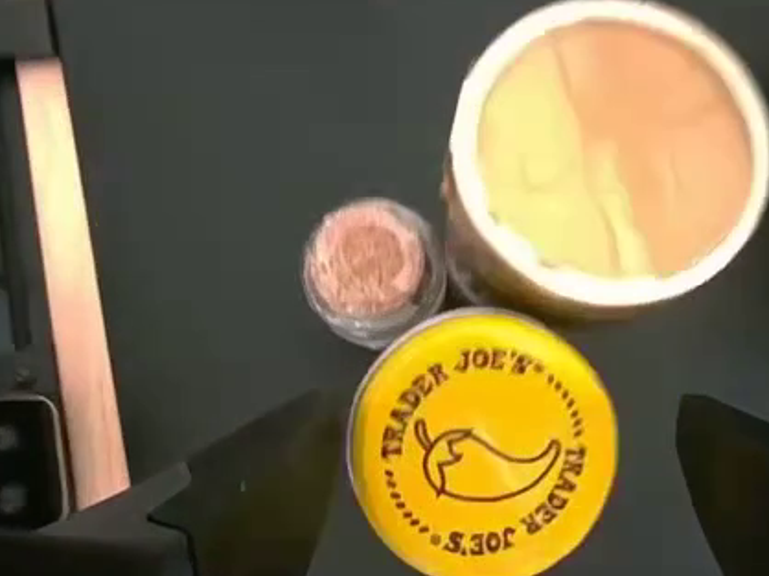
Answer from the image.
<question>gap between jaw tips and the yellow-lidded jar located at <484, 442> (cm)? No need to be exact.</question>
<answer>about 1 centimetre</answer>
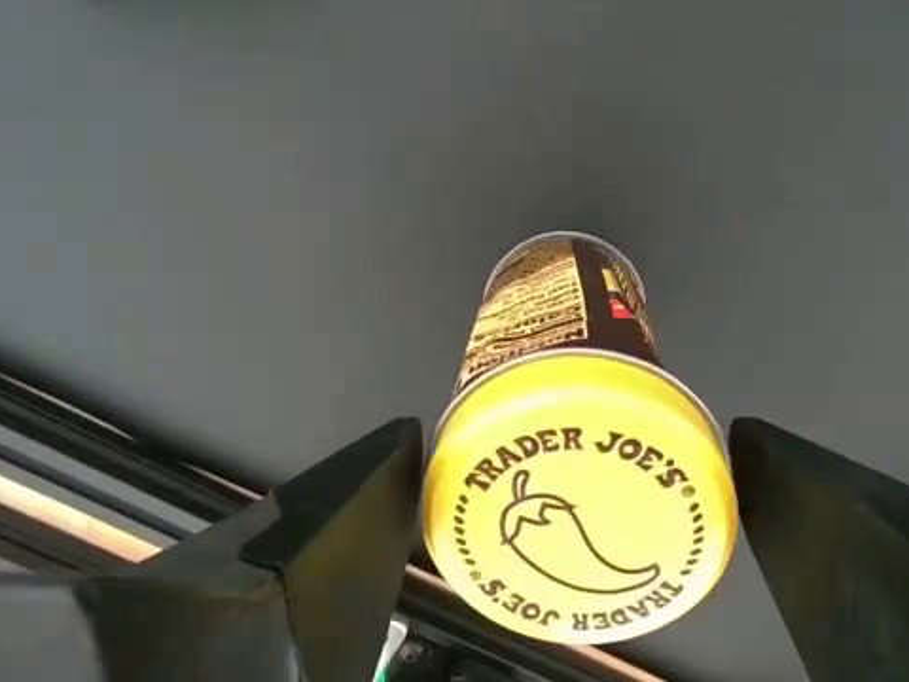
<question>gap between jaw tips and the yellow lid located at <580, 510> (cm)? No need to be exact.</question>
<answer>about 2 centimetres</answer>
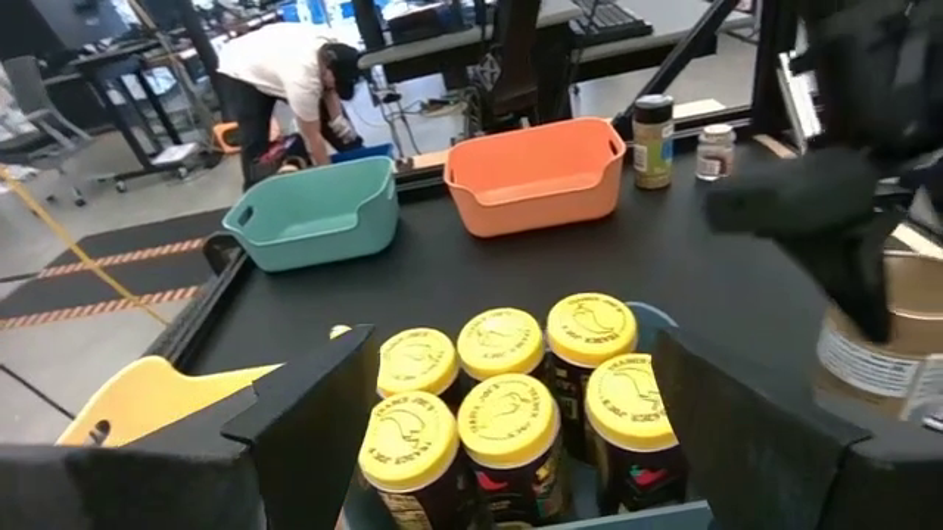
<question>gap between jaw tips and the yellow lids located at <509, 392> (cm)? No need to be exact.</question>
<answer>about 14 centimetres</answer>
